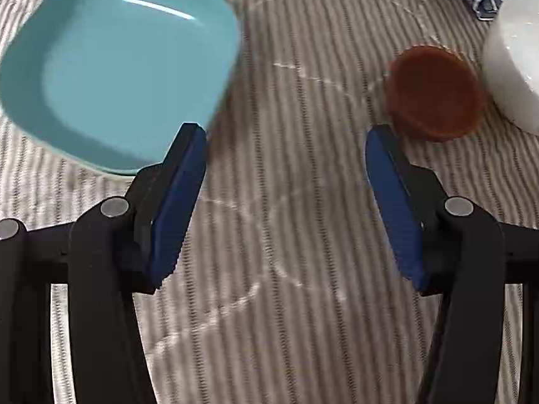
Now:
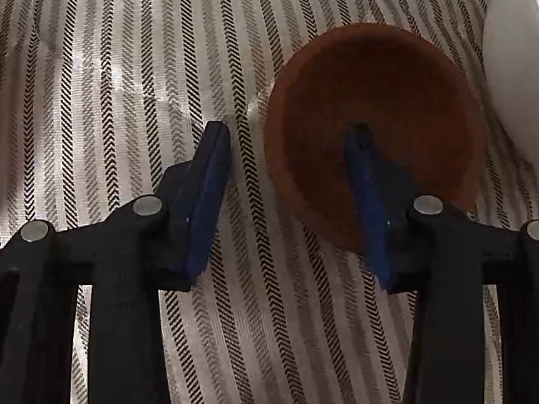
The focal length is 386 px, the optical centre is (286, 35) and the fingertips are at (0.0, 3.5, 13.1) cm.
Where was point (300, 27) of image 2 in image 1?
[390, 52]
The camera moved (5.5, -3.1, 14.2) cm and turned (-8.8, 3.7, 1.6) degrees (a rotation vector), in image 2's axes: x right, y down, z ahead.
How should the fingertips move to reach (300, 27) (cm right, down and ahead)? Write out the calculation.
Match in image 1: (390, 52)
Lens distortion: small
With the camera's turn undone = (390, 52) rotated by (8.8, -3.7, -1.6) degrees = (364, -10)
Parallax in x = 364 - 300 = 64 px
Pixels from centre = 364 - 286 = 78 px
Depth = (focal length * move right - pixels from centre * move ahead) / parallax = (386 * 5.5 - 78 * 14.2) / 64 = (2123 - 1107.6) / 64 = 1015.4 / 64 = 15.9 cm
Right of the camera = (x - centre x) * depth / focal length = (300 - 286) * 15.9 / 386 = 0.6 cm
Down from the camera = (y - centre y) * depth / focal length = (27 - 35) * 15.9 / 386 = -0.3 cm
From the fingertips = (right, down, depth) - fingertips = (0.6, -0.3, 15.9) - (0.0, 3.5, 13.1) = (0.6, -3.8, 2.8) cm
If I closed now, would that point be between the fingertips? no
